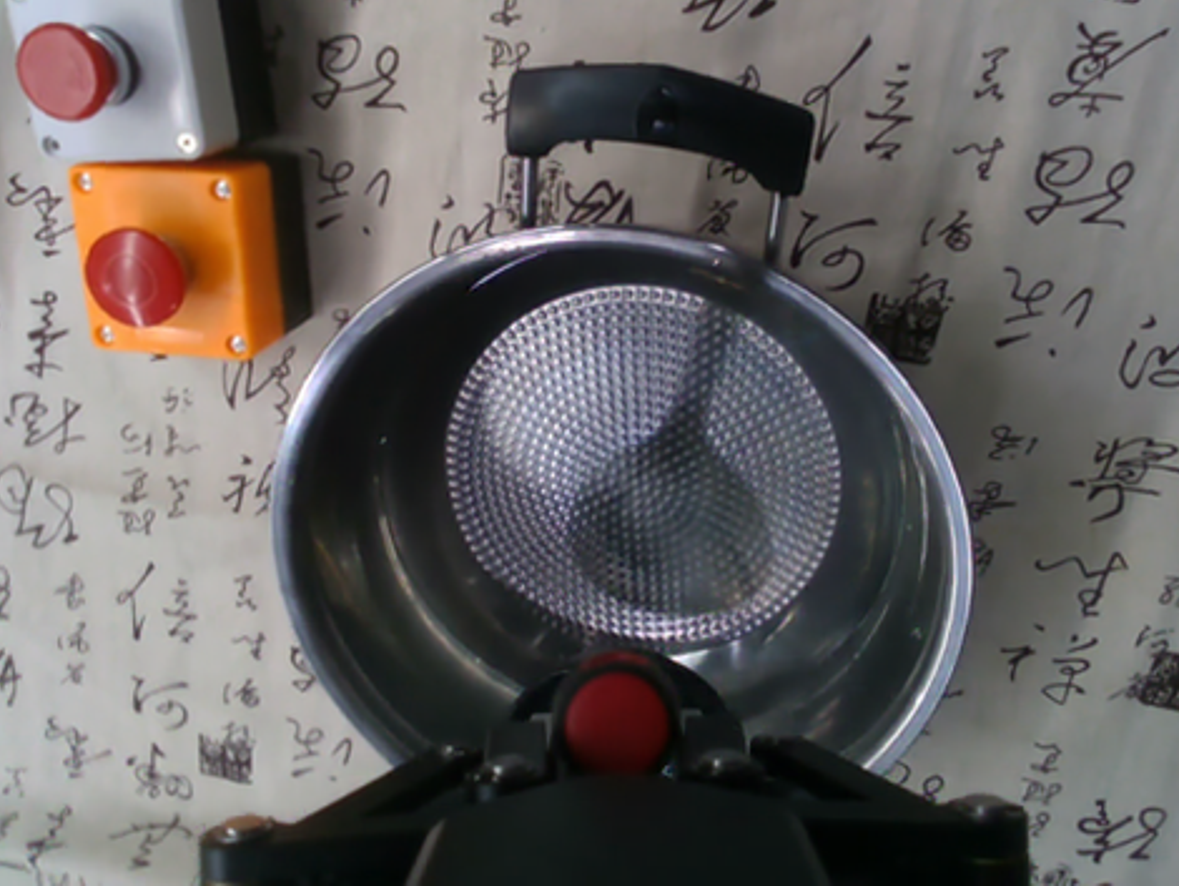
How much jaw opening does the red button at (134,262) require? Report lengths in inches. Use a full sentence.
The red button at (134,262) is roughly 1.6 inches across.
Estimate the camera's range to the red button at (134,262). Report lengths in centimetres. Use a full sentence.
Measured from the camera, the red button at (134,262) is 44.6 centimetres away.
